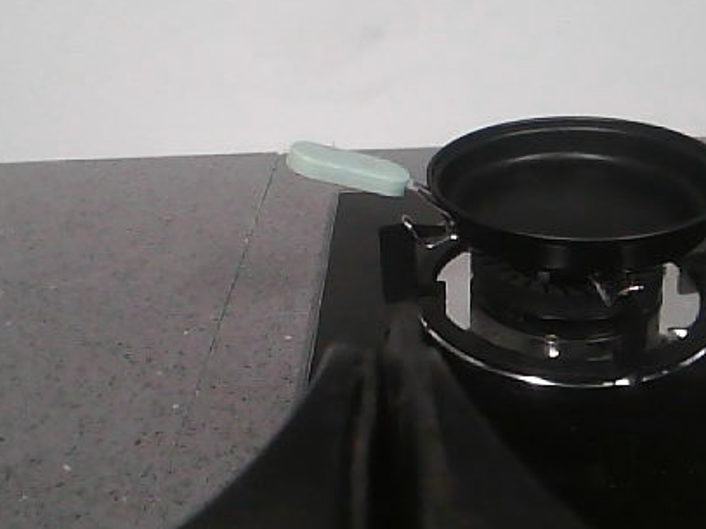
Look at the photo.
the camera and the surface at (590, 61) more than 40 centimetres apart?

yes

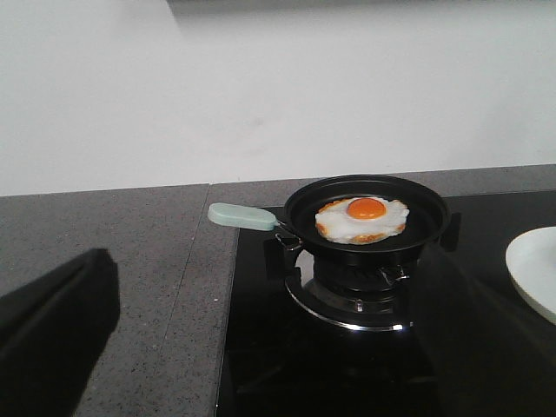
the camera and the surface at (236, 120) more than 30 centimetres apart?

yes

